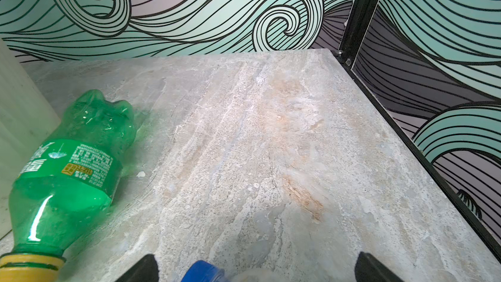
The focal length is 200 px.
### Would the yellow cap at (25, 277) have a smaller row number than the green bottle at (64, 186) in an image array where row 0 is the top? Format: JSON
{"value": "no"}

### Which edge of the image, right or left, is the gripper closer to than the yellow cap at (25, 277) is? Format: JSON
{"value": "right"}

